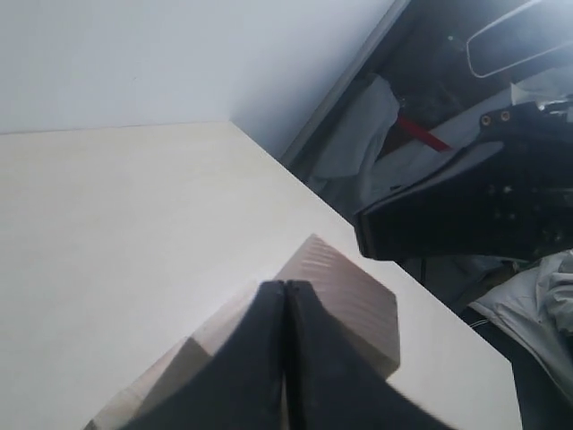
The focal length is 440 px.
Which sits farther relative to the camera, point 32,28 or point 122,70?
point 122,70

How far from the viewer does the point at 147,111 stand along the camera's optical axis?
639 mm

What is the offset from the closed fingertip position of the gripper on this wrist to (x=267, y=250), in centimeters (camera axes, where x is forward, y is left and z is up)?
(47.0, 2.5, -4.3)

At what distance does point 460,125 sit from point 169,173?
1.69m

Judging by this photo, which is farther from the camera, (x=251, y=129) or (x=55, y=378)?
(x=251, y=129)

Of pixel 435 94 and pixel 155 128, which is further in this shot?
pixel 435 94

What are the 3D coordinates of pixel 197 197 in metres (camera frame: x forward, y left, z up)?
(0.588, 0.117, -0.004)

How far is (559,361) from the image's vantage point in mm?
987

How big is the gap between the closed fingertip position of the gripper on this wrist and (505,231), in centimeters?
11.6

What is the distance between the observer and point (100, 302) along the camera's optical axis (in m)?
0.37

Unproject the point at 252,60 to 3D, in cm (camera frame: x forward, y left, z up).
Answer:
(78.9, 5.9, 24.0)

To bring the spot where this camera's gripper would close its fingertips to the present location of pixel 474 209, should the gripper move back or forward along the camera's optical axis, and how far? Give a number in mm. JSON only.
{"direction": "forward", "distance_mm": 69}

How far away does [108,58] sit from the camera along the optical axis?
0.51 m

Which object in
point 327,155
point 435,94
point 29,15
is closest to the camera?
point 29,15

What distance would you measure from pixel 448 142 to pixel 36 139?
71.66 inches

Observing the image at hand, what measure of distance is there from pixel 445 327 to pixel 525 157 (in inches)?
24.46

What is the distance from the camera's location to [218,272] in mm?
491

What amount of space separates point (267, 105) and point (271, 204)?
1.197 ft

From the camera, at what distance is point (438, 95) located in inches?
94.17

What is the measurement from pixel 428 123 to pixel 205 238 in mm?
1816

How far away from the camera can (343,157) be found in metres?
1.77

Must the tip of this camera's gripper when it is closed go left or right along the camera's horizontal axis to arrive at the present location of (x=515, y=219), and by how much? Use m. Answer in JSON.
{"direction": "right", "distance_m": 0.095}

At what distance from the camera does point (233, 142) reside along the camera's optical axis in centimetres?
81.2

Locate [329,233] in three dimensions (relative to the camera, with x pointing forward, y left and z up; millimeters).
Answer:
(752, -75, -66)

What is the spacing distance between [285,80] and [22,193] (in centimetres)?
67.2

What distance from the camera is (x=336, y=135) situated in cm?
174.7

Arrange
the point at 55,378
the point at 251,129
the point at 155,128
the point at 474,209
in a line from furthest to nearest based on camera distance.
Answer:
1. the point at 251,129
2. the point at 155,128
3. the point at 55,378
4. the point at 474,209
